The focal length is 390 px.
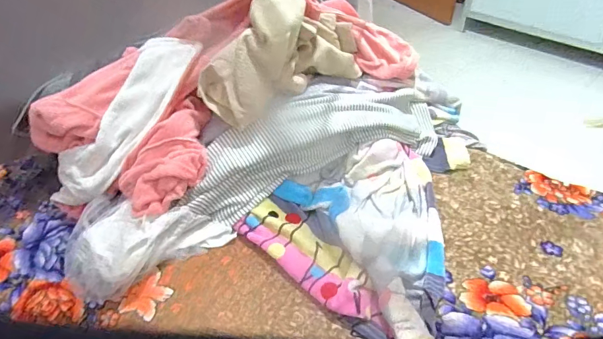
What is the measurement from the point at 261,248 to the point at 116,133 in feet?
1.16

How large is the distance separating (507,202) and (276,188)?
0.47 metres

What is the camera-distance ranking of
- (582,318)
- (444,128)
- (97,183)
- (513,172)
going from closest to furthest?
(582,318) → (97,183) → (513,172) → (444,128)

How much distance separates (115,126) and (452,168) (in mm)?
708

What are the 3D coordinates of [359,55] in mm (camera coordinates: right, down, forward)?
(134, -264, 915)

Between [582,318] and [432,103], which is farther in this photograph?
[432,103]

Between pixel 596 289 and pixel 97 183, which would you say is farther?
pixel 97 183

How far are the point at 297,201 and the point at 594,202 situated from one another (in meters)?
0.60

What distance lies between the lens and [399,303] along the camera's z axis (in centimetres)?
60.0

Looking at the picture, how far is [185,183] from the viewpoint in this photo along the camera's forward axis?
714mm

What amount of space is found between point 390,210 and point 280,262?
9.98 inches

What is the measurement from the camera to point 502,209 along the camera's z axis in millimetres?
788

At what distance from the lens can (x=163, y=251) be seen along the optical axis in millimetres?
705

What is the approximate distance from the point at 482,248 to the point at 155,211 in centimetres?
59.0

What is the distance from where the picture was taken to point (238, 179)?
2.536 ft

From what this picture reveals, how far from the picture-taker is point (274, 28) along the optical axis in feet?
2.32

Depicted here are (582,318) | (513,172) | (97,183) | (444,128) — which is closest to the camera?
(582,318)

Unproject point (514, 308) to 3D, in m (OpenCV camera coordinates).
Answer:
(0.341, 0.223, 0.625)

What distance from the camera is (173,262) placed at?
714 millimetres

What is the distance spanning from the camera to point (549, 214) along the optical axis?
773 millimetres

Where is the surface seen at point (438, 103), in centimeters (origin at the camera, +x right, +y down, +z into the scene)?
(33.3, -15.9, 95.9)

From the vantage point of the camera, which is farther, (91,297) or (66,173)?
(66,173)

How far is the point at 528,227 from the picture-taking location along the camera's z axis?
29.44 inches
